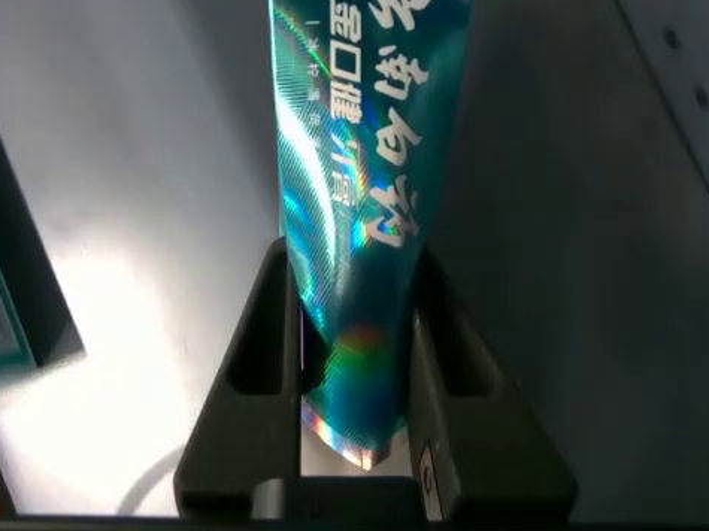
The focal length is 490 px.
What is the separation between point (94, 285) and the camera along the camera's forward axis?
179 millimetres

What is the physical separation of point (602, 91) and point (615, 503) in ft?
0.548

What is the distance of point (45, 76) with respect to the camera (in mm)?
180

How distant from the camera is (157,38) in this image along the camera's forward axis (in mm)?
195

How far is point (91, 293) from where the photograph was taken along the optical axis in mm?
179

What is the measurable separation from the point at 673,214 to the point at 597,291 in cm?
4.4

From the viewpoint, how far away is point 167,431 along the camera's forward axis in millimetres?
182

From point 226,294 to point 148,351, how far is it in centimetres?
3.7

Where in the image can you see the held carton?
(367, 191)

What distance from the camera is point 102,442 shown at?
0.582 ft

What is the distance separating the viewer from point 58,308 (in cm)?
17.5

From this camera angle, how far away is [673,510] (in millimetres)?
205

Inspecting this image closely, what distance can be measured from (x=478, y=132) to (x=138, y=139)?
140mm

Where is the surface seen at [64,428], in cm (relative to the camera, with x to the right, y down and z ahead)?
(-11.0, 6.2, 17.5)

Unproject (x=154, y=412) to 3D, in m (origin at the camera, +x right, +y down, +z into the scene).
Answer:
(-0.077, 0.057, 0.182)
